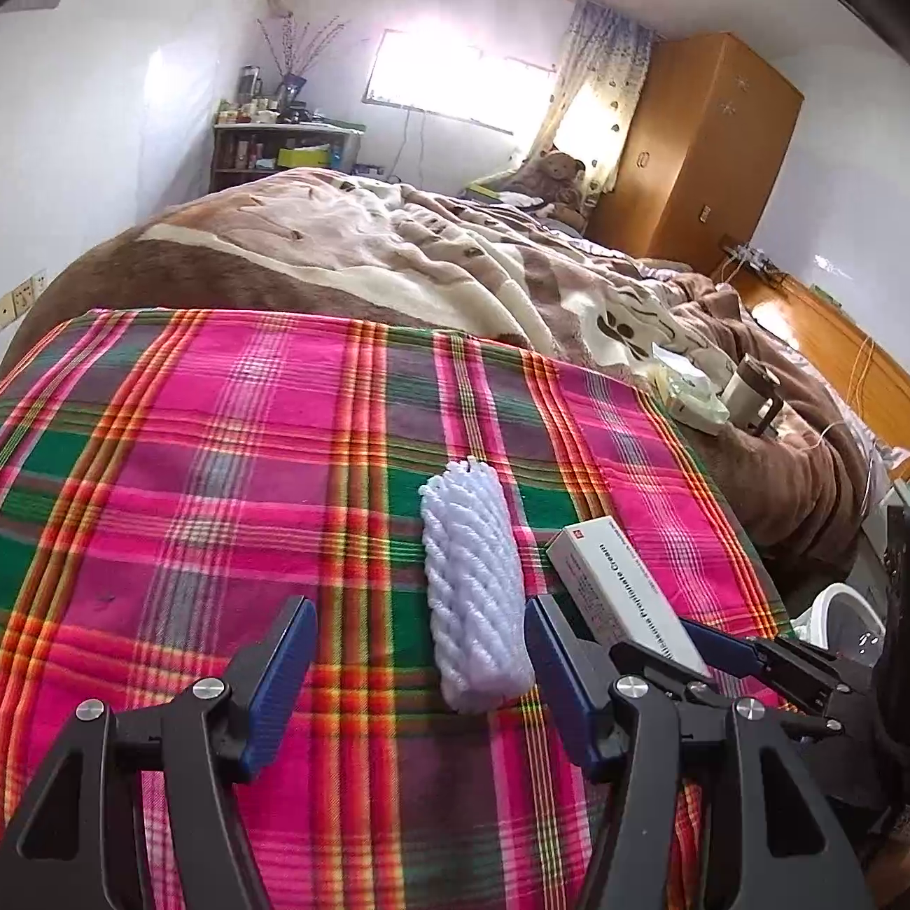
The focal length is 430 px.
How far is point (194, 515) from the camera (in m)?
0.176
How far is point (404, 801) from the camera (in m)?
0.121
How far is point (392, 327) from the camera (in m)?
0.321
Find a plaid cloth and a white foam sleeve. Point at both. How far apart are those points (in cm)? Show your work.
Plaid cloth: pixel (166, 475), depth ≈ 18.4 cm
White foam sleeve: pixel (472, 567), depth ≈ 16.0 cm
Offset across the image ≈ 14.9 cm
Depth offset = 18.4 − 16.0 = 2.4 cm
Distance = √(offset across the image² + depth offset²) = √(14.9² + 2.4²) = 15.1 cm
